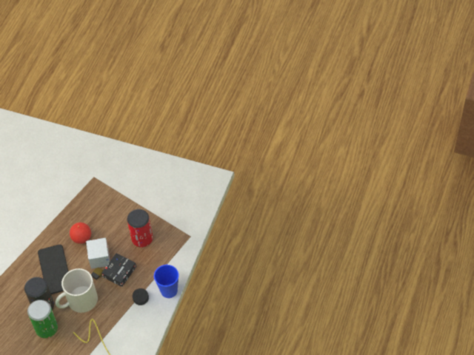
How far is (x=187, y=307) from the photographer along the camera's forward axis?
394.8 centimetres

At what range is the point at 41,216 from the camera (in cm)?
340.4

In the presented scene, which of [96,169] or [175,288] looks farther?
[96,169]

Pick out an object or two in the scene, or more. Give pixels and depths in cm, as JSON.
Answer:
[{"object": "cup", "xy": [167, 280], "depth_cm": 323.8}, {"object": "can", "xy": [140, 228], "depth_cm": 323.1}]

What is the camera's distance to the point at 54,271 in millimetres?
3282

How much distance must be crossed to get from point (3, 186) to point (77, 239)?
35.0 cm

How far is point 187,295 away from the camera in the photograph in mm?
3975

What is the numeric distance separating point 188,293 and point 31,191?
79.9cm

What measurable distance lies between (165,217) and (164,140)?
1024 mm

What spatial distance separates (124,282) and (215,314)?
748 millimetres

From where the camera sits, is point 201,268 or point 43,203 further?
point 201,268

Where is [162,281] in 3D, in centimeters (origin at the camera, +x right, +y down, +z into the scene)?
(-21.9, 30.7, 322.9)

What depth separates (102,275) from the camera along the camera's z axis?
3.263 meters

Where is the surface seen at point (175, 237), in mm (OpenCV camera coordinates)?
(-186, 184, 3341)

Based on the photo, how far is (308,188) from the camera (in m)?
4.214

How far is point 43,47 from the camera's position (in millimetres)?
4667

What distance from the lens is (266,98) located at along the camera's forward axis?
446.8 centimetres

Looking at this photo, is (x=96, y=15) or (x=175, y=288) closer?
(x=175, y=288)
